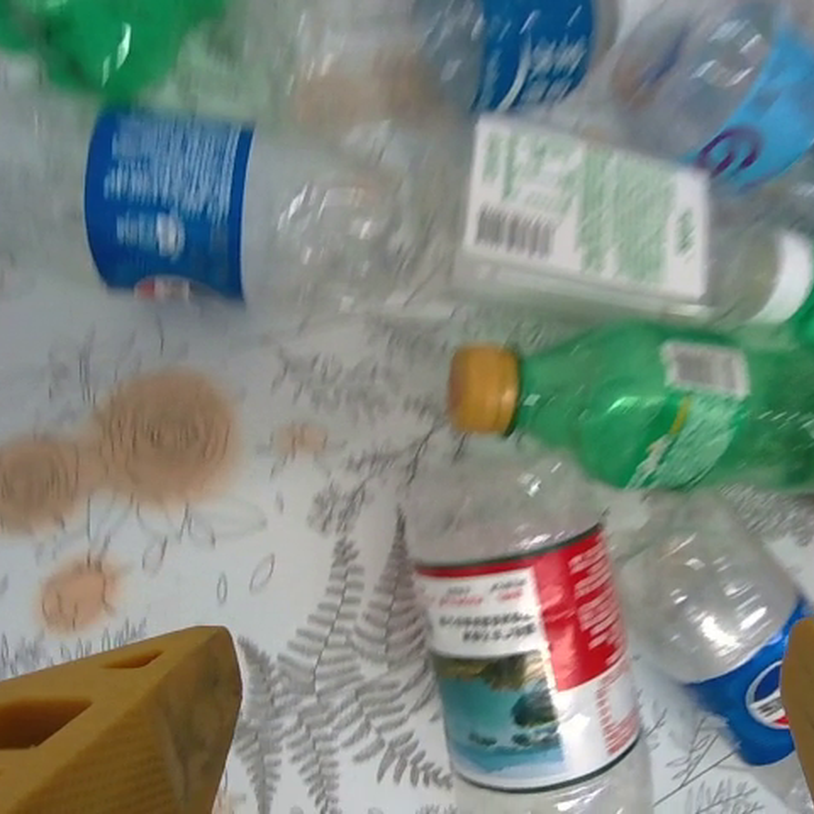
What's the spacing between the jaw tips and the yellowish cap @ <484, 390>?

5.0 inches

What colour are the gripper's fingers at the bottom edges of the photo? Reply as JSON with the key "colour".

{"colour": "yellow"}

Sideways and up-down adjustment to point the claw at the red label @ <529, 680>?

0.3 inches right / 2.9 inches down

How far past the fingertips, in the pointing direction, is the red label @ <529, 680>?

2.5 inches

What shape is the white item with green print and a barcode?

Rectangular, like a box

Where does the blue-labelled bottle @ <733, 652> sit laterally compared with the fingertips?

2.9 inches right

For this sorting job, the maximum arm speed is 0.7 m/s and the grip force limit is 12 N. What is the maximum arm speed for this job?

0.7 m/s

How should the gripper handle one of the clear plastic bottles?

Grip gently to avoid crushing it

